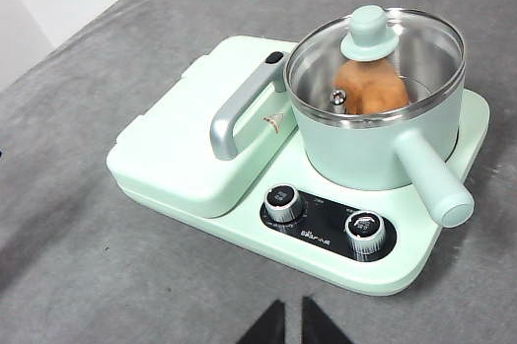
Q: the stubby rounded side handle at (448, 203), width
Measure in centimetres. Format: JSON
A: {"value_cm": 2.7}
Q: Between the stubby rounded side handle at (448, 203) and the curved chrome handle at (268, 73), which is nearer the lens? Format: JSON
A: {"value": "stubby rounded side handle"}
